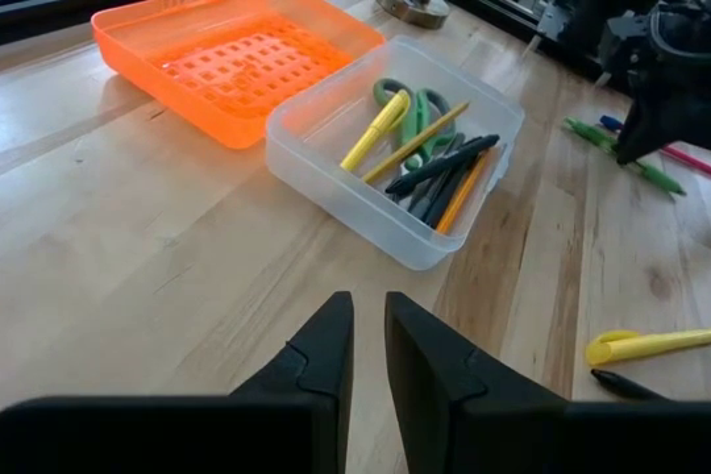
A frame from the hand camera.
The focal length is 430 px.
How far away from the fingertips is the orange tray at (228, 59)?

29.2 centimetres

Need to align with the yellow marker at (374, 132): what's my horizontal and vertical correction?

Right: 1.7 centimetres; up: 2.4 centimetres

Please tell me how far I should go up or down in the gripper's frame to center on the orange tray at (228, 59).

Up: 7.5 centimetres

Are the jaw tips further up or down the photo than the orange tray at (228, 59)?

Down

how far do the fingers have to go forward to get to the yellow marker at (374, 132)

21.6 centimetres

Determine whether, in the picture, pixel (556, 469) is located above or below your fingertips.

Below

